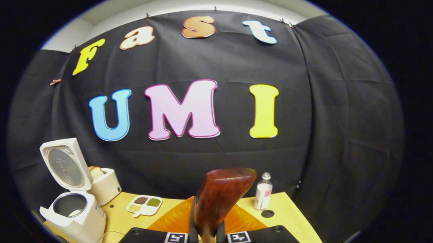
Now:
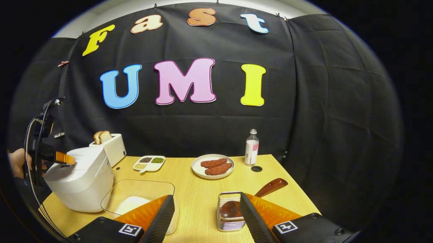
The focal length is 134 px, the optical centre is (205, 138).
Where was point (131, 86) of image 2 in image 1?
[120, 115]
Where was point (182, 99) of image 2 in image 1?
[179, 134]
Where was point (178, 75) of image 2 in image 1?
[173, 103]
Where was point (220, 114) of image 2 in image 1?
[225, 150]
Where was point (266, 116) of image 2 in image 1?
[278, 147]
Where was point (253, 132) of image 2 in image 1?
[266, 176]
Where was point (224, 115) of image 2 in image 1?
[230, 152]
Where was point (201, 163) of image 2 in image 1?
hidden
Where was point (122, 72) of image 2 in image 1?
[110, 99]
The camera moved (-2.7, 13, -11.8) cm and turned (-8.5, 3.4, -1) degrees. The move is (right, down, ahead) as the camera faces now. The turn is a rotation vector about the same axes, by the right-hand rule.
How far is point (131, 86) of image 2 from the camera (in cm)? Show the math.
In image 1: (120, 115)
Lens distortion: too large to triangulate
Estimated depth ≈ 65.6 cm
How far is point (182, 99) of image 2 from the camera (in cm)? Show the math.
In image 1: (179, 134)
Lens distortion: too large to triangulate
Estimated depth ≈ 73.1 cm
